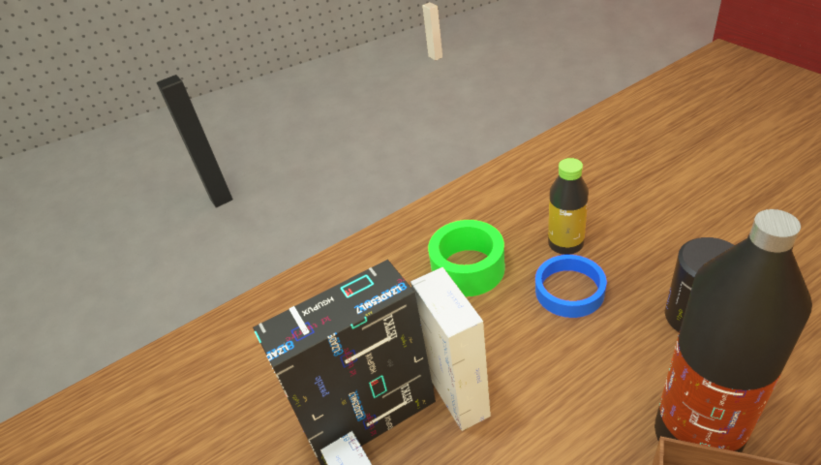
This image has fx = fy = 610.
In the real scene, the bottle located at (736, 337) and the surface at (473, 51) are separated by two hundred fifty-three centimetres, point to point.
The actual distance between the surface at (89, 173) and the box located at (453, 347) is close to two hundred thirty-seven centimetres.
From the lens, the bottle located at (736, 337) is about forty-nine centimetres away.
